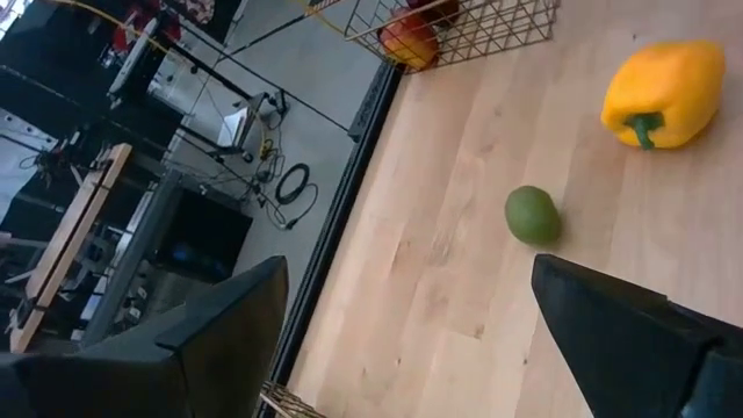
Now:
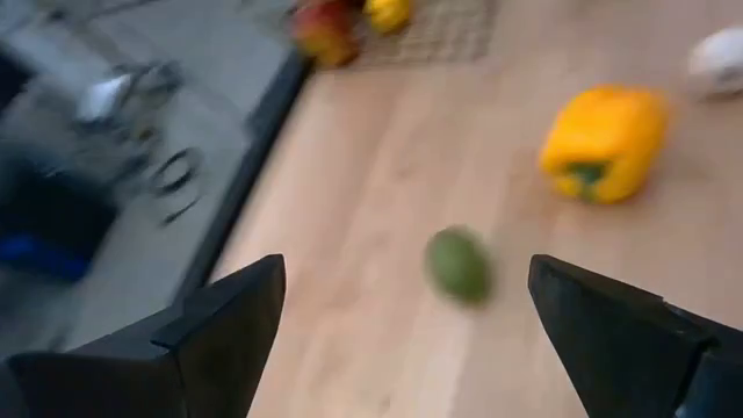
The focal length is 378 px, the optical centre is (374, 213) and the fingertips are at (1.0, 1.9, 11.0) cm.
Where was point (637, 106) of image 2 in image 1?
[685, 57]
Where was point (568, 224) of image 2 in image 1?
[635, 172]
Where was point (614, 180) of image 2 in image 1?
[669, 128]
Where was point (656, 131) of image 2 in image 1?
[702, 77]
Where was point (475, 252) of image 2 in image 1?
[546, 202]
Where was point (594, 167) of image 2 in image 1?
[648, 118]
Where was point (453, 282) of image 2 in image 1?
[528, 232]
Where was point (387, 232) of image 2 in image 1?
[474, 198]
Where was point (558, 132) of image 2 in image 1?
[613, 93]
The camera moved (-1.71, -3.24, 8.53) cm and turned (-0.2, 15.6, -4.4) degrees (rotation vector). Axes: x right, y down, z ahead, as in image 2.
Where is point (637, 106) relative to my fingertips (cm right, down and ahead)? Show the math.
Match in image 1: (685, 57)
Lens distortion: small
Corrected for the turn = (685, 57) rotated by (0.2, -15.6, 4.4) degrees = (550, 97)
Parallax in x = 550 - 637 = -87 px
Pixels from centre = 550 - 374 = 176 px
Depth = (focal length * move right - pixels from centre * move ahead) / parallax = (378 * (-1.71) - 176 * 8.53) / (-87) = (-646.38 - 1501.28) / (-87) = -2147.66 / (-87) = 24.7 cm
Right of the camera ~ 17.5 cm
Down from the camera ~ -7.1 cm
Offset = (right, down, depth) - fingertips = (17.5, -7.1, 24.7) - (1.0, 1.9, 11.0) = (16.5, -9.0, 13.7) cm
Is that point where the fingertips would close? no
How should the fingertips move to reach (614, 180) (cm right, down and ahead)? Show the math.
Match in image 1: (669, 128)
Lens distortion: small
Corrected for the turn = (669, 128) rotated by (0.2, -15.6, 4.4) degrees = (534, 155)
Parallax in x = 534 - 614 = -80 px
Pixels from centre = 534 - 374 = 160 px
Depth = (focal length * move right - pixels from centre * move ahead) / parallax = (378 * (-1.71) - 160 * 8.53) / (-80) = (-646.38 - 1364.8) / (-80) = -2011.18 / (-80) = 25.1 cm
Right of the camera ~ 16.2 cm
Down from the camera ~ -2.2 cm
Offset = (right, down, depth) - fingertips = (16.2, -2.2, 25.1) - (1.0, 1.9, 11.0) = (15.2, -4.1, 14.1) cm
Is that point where the fingertips would close? no
